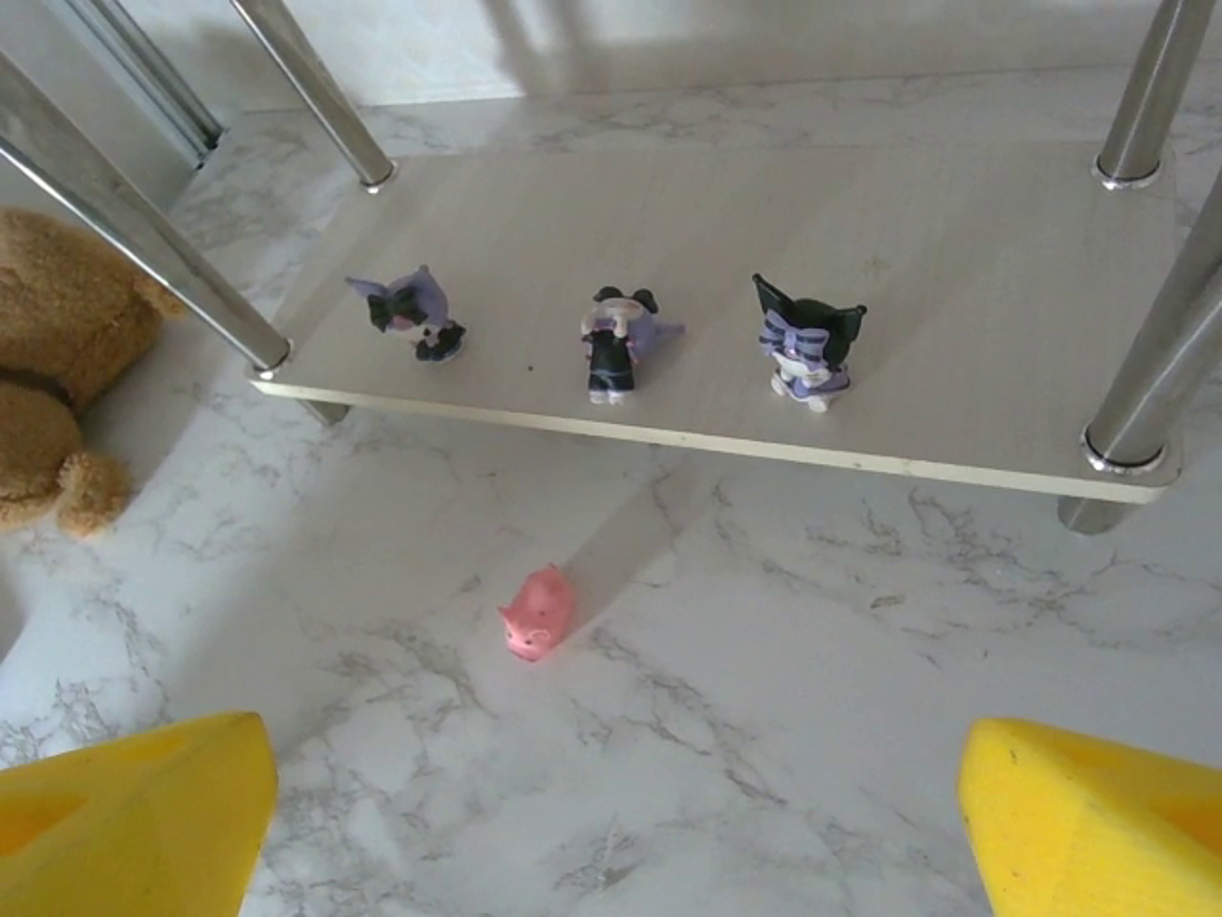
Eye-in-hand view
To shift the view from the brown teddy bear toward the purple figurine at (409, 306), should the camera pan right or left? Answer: Right.
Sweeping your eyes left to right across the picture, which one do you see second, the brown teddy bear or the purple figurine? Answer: The purple figurine.
